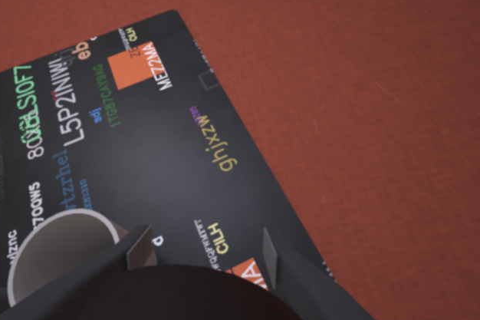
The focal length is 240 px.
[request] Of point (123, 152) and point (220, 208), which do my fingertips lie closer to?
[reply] Point (220, 208)
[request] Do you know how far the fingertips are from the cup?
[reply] 12.3 centimeters
